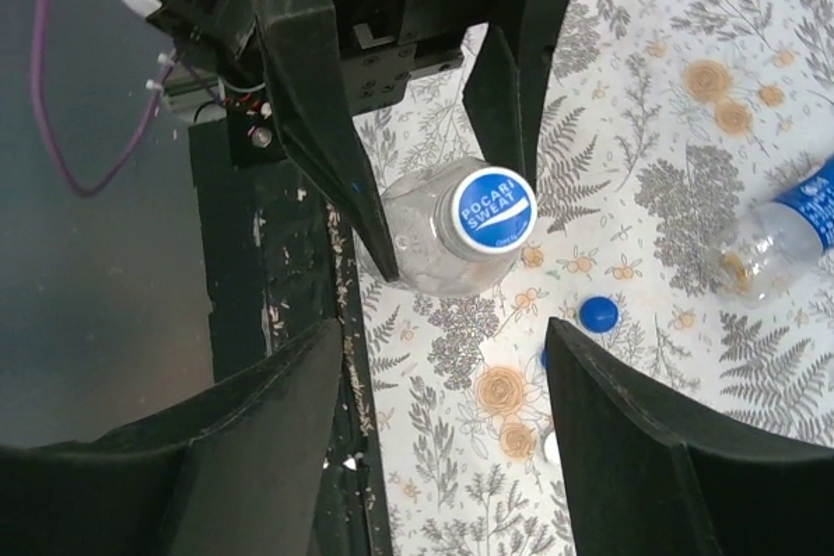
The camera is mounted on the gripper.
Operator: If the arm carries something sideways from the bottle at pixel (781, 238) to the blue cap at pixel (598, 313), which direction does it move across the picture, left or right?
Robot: Left
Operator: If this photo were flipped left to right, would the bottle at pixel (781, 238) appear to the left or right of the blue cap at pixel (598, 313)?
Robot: Left
